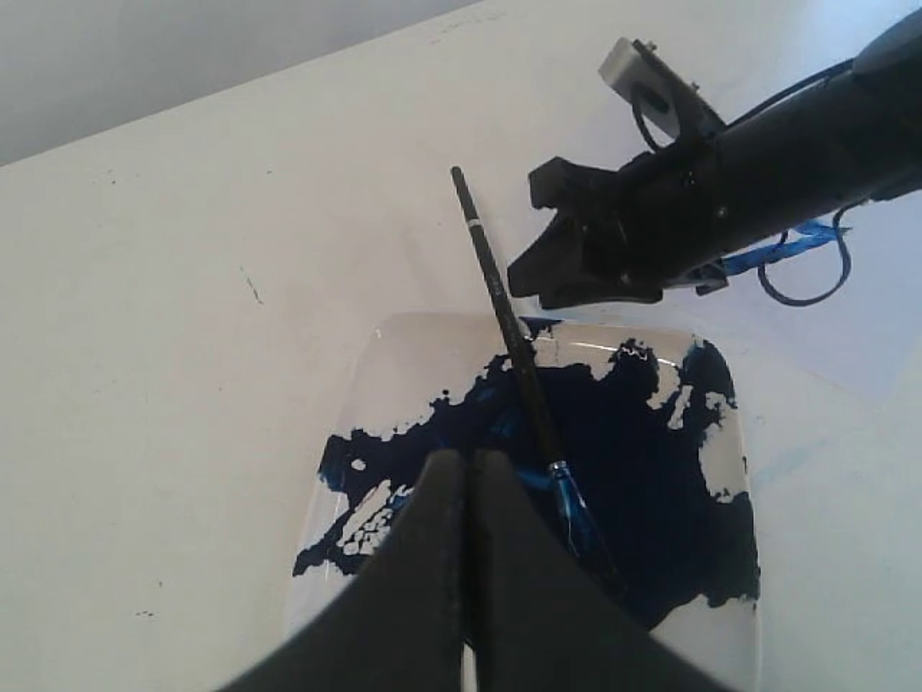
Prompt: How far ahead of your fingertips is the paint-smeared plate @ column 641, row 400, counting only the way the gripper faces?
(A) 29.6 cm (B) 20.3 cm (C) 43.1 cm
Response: A

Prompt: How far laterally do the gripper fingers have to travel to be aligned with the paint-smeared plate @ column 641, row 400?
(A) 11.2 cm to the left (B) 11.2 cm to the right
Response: B

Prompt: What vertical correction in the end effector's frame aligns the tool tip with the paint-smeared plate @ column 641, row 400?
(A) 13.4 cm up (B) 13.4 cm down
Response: B

